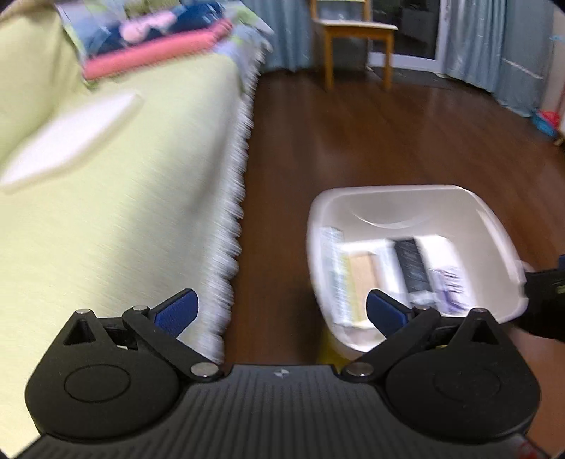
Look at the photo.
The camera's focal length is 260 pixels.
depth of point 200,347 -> That's 325 mm.
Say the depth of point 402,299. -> Around 300 mm.
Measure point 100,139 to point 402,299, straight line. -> Estimated: 460 mm.
